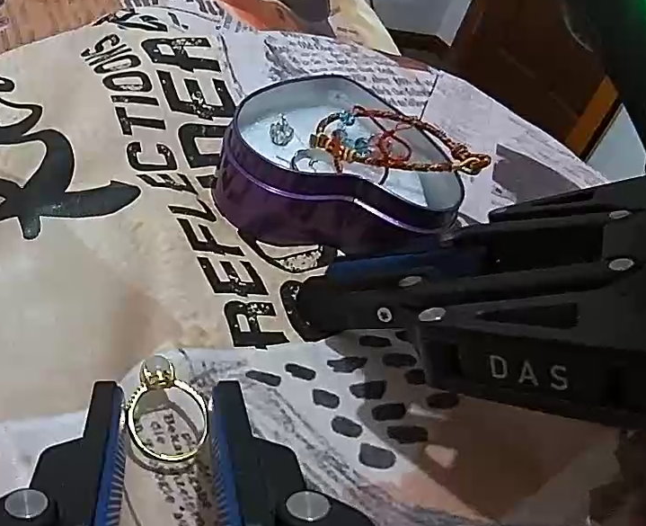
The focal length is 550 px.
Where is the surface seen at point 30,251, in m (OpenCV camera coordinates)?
(-0.092, -0.004, 0.158)

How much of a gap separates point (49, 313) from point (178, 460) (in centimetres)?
6.3

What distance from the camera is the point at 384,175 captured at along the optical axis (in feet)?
0.735

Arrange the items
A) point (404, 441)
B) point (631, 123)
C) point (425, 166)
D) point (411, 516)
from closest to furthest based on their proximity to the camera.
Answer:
point (411, 516)
point (404, 441)
point (425, 166)
point (631, 123)

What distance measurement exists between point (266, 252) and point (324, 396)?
66 mm

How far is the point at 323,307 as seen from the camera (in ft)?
0.583

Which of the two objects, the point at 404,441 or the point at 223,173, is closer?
the point at 404,441

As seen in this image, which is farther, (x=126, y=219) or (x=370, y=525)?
(x=126, y=219)

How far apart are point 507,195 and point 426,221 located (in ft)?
0.372

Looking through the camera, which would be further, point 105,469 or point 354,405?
point 354,405

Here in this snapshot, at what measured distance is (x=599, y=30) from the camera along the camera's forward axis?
0.300 feet

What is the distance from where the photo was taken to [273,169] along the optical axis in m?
0.196

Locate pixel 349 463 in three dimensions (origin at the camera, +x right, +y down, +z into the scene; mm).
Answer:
(9, 53, 141)

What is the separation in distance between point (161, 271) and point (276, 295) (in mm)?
40

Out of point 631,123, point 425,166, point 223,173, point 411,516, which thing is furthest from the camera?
point 631,123

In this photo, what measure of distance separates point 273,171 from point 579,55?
1.945 metres

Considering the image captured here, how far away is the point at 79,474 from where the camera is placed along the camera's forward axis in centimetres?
8.2

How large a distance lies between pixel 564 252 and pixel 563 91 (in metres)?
1.944

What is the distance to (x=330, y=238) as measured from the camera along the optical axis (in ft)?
0.711

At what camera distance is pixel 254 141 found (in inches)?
8.02

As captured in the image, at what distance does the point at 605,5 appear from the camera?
8.9 cm

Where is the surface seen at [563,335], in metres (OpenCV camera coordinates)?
(0.049, 0.014, 0.102)

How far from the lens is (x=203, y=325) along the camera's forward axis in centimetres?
15.3
